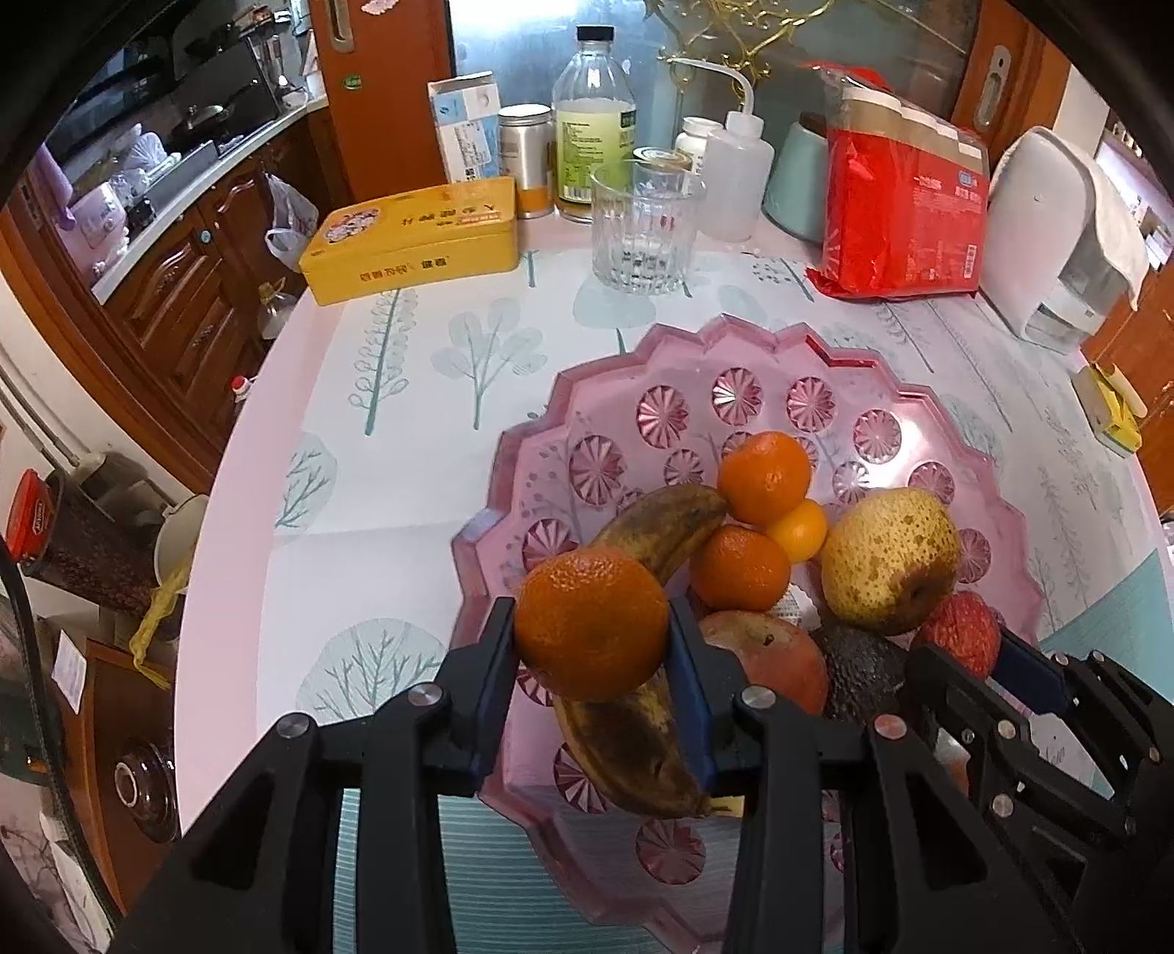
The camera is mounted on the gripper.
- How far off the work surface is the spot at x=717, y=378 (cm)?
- ~5.0 cm
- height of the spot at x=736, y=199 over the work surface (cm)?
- ~4.5 cm
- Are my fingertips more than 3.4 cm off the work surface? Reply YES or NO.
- YES
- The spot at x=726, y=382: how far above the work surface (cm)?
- ~4.9 cm
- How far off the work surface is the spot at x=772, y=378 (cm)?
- ~5.0 cm
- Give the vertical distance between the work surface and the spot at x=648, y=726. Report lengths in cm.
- ~6.8 cm
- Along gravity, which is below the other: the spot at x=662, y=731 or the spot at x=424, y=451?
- the spot at x=424, y=451
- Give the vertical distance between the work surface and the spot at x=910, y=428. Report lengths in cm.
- ~5.5 cm
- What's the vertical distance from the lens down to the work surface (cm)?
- ~21.0 cm
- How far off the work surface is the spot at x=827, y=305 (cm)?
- ~0.0 cm
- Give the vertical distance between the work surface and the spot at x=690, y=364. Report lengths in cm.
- ~5.7 cm
